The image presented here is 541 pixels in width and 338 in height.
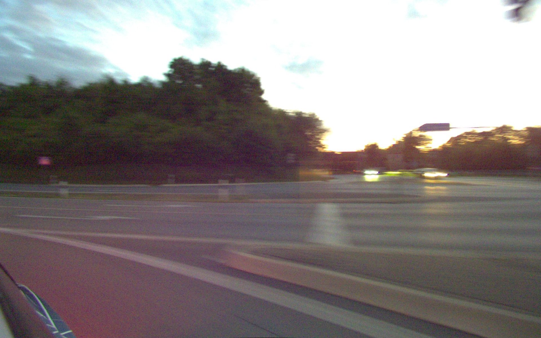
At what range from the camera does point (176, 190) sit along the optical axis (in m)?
23.4

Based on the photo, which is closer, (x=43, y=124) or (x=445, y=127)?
(x=445, y=127)

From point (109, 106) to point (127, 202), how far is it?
34996 millimetres

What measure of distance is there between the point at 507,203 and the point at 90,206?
1827cm

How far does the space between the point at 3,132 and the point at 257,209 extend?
50.9 meters

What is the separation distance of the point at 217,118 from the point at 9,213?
30.9 m

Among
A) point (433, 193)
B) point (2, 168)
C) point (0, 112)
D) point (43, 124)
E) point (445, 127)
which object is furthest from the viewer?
point (0, 112)

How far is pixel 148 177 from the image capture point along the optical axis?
32287mm

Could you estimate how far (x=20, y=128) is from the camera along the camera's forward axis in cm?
4256

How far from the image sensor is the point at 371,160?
78.8 m

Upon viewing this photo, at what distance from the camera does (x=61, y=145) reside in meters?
37.0

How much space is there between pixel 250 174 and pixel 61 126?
2415cm

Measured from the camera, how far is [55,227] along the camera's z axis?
7.62m

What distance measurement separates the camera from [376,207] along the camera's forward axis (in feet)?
37.8

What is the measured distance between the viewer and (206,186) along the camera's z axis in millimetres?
27661

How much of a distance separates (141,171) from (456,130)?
35.0 meters

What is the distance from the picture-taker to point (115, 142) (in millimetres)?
33336

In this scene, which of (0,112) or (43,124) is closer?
(43,124)

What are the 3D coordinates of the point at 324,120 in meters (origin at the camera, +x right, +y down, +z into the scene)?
(10.14, -7.99, 48.87)

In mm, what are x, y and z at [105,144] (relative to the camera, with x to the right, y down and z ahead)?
(-19665, -2751, 34338)

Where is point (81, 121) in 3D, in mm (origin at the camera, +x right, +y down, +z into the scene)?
(-23979, -5819, 36440)

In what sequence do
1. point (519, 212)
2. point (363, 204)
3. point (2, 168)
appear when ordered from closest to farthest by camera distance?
1. point (519, 212)
2. point (363, 204)
3. point (2, 168)

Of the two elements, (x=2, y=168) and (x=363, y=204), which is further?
(x=2, y=168)
